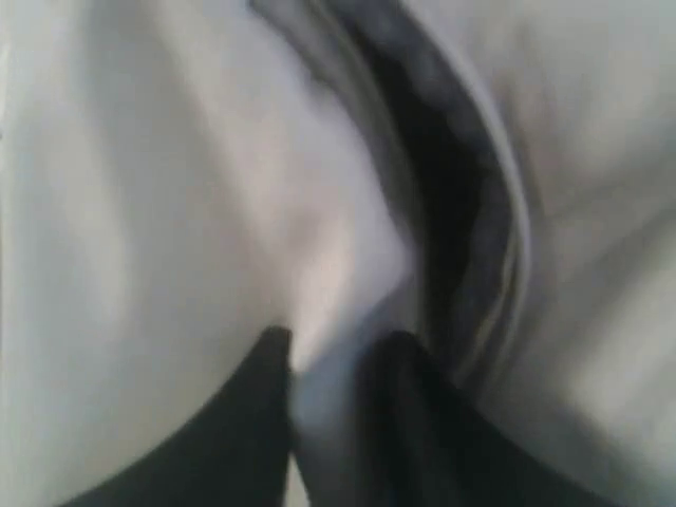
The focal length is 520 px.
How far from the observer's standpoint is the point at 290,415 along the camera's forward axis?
0.338ft

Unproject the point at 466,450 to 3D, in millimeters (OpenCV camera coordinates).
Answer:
(18, 31, 73)

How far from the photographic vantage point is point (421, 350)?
106mm

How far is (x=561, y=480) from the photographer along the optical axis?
0.066 meters

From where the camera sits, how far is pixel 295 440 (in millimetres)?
104

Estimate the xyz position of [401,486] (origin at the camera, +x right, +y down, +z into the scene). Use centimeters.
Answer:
(1.2, 4.7, 9.7)

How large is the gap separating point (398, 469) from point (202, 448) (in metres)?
0.044

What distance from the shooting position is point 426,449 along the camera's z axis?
77mm

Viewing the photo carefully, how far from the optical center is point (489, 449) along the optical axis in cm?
7.3

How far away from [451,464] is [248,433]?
0.029 meters

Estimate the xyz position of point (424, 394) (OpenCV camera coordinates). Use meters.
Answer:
(0.015, 0.028, 0.089)

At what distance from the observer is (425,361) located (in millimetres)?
101

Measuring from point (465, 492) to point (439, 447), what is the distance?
1.2 centimetres

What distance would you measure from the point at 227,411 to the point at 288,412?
0.92 inches

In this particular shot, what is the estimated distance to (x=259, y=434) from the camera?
81 mm

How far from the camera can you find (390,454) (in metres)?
0.107
